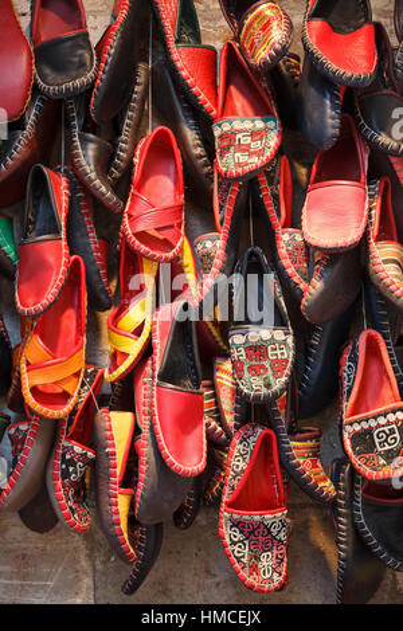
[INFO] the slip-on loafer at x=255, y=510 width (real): 0.10 metres.
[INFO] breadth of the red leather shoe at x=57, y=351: 0.09 metres.
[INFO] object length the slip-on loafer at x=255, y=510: 0.24 metres.
